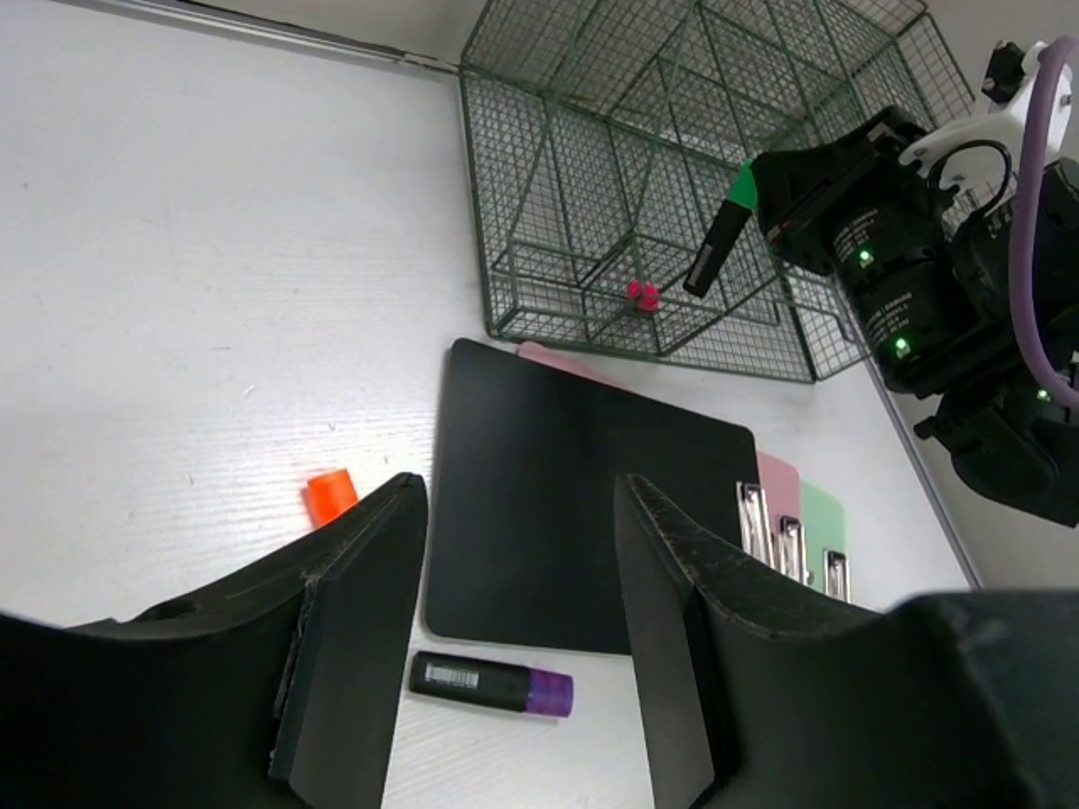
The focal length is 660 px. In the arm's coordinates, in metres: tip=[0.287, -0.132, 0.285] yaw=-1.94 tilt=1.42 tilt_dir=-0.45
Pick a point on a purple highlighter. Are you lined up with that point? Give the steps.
Purple highlighter: at (489, 683)
Going straight down, the gripper lands at: (295, 660)
Gap right in the image ≈ 0.110 m
Gap up in the image ≈ -0.006 m
Image right, in the arm's axes = (cos(yaw), sin(yaw)) = (cos(-1.94), sin(-1.94)) = (-0.361, -0.933)
Image up, in the arm's axes = (-sin(yaw), cos(yaw)) = (0.933, -0.361)
Move = gap right × image right + gap up × image up = 0.110 × (-0.361, -0.933) + (-0.006) × (0.933, -0.361) = (-0.045, -0.100) m
Target = tip + move = (0.287, -0.132) + (-0.045, -0.100) = (0.242, -0.232) m
Distance to move = √((-0.045)² + (-0.100)²) = 0.110 m
Lined up (within 0.02 m)? 0.110 ≥ 0.02, so no
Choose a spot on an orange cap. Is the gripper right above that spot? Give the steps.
Orange cap: at (331, 492)
Going straight down, the gripper lands at: (295, 660)
Gap right in the image ≈ 0.002 m
Gap up in the image ≈ 0.093 m
Image right, in the arm's axes = (cos(yaw), sin(yaw)) = (cos(-1.94), sin(-1.94)) = (-0.361, -0.933)
Image up, in the arm's axes = (-sin(yaw), cos(yaw)) = (0.933, -0.361)
Move = gap right × image right + gap up × image up = 0.002 × (-0.361, -0.933) + 0.093 × (0.933, -0.361) = (0.086, -0.035) m
Target = tip + move = (0.287, -0.132) + (0.086, -0.035) = (0.373, -0.167) m
Distance to move = √(0.086² + (-0.035)²) = 0.093 m
Lined up (within 0.02 m)? 0.093 ≥ 0.02, so no
